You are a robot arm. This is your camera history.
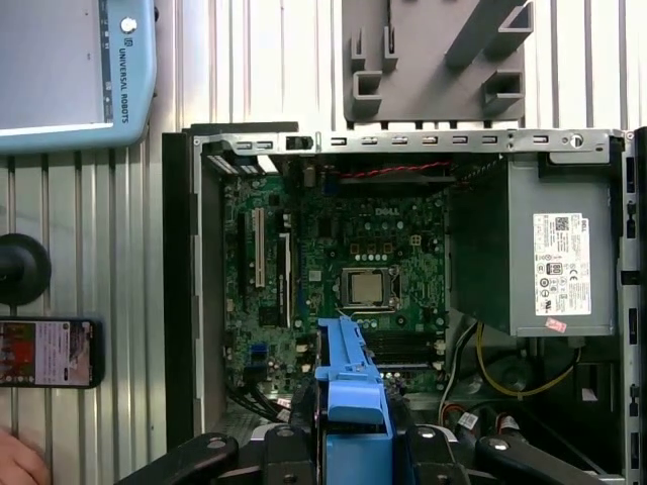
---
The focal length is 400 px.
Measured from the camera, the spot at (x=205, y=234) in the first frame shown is 319 mm away.
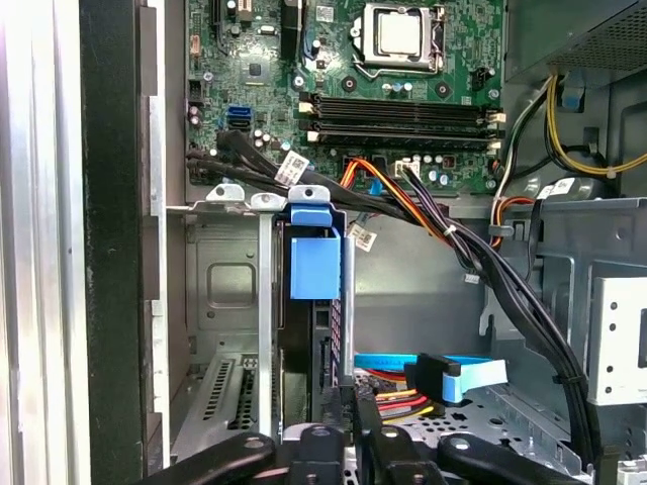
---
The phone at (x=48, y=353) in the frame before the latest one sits 450 mm from the camera.
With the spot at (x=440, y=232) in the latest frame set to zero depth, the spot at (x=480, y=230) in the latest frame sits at 73 mm.
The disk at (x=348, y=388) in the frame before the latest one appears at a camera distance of 133 mm.
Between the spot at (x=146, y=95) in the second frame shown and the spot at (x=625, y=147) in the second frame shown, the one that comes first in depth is the spot at (x=146, y=95) in the second frame shown.
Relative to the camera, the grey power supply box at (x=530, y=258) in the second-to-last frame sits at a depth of 302 mm.
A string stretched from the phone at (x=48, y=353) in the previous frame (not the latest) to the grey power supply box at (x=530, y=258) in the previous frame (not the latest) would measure 506 mm.
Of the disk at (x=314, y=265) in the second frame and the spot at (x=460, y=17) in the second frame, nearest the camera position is the disk at (x=314, y=265) in the second frame.
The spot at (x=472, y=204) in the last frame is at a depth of 336 mm.
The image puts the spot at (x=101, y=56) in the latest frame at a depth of 138 mm.
